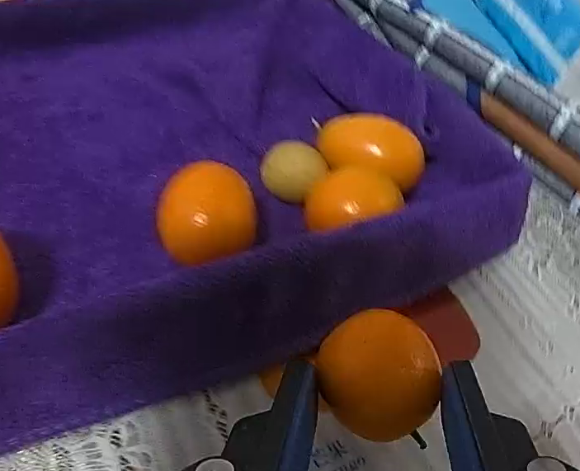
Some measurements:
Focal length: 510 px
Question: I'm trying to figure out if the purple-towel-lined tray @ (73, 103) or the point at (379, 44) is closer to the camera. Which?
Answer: The purple-towel-lined tray @ (73, 103), it seems.

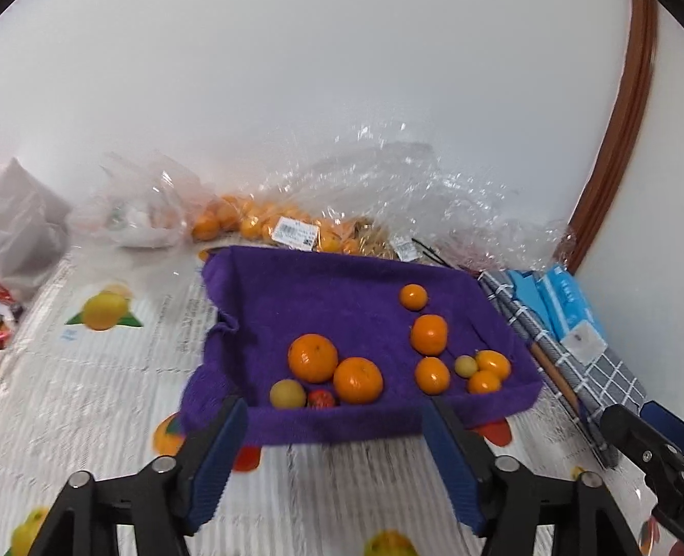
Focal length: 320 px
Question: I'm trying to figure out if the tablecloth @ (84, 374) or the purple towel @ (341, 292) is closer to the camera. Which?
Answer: The tablecloth, it seems.

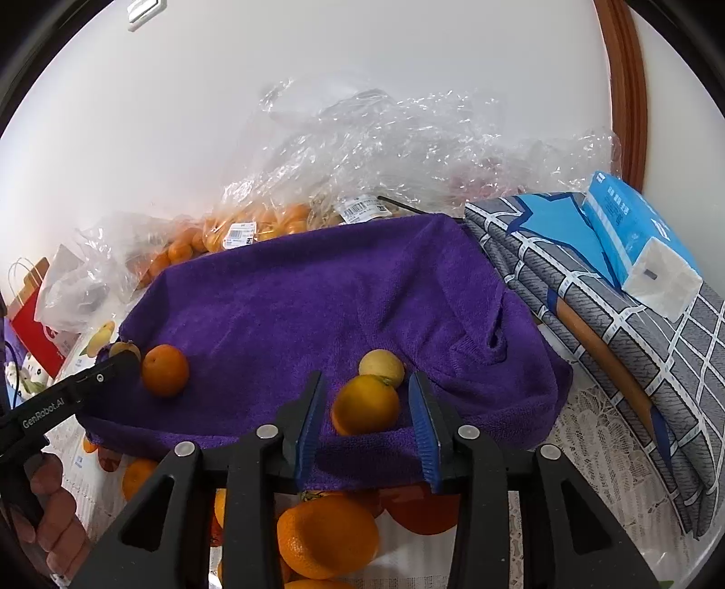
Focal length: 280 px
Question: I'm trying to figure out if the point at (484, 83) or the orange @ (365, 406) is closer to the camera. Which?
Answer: The orange @ (365, 406), it seems.

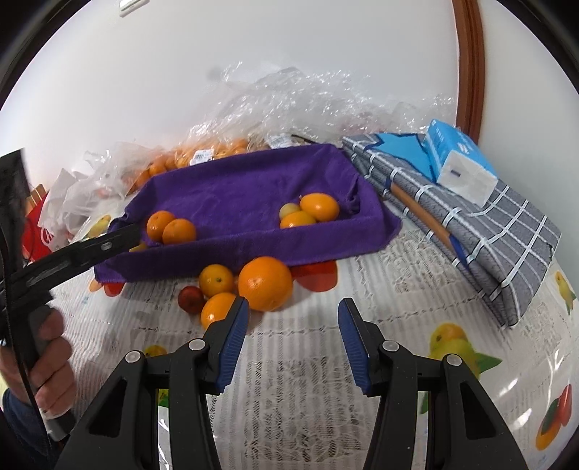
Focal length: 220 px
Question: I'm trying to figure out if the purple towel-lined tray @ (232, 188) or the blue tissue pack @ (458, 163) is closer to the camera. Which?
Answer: The blue tissue pack, it seems.

